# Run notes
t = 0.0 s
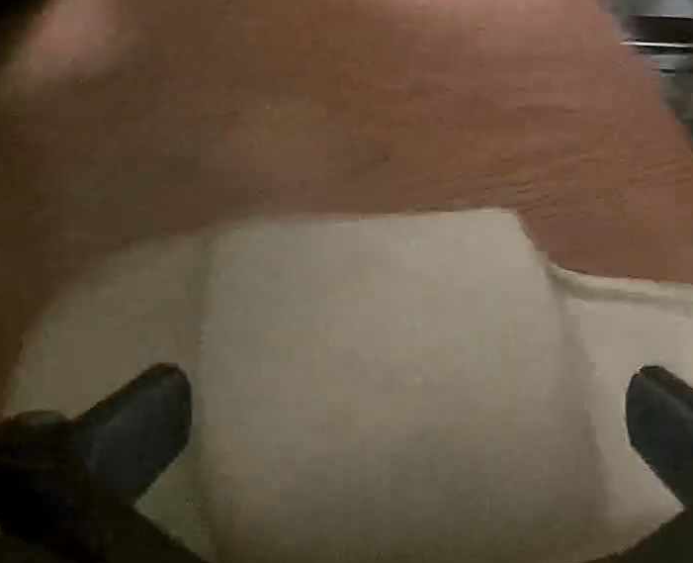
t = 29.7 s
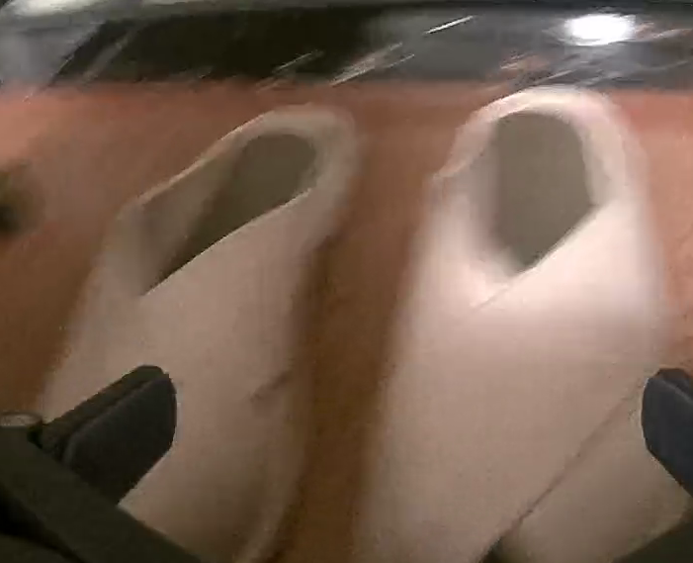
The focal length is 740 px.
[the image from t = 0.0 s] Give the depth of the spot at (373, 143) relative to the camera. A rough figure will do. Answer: 0.24 m
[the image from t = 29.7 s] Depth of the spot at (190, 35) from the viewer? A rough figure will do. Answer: 0.48 m
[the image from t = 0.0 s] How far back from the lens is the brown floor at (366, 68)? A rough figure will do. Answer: 0.26 m
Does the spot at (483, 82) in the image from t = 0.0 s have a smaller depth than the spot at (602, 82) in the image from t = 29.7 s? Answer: Yep
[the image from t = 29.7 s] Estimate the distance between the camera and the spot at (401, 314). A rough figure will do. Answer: 0.28 m
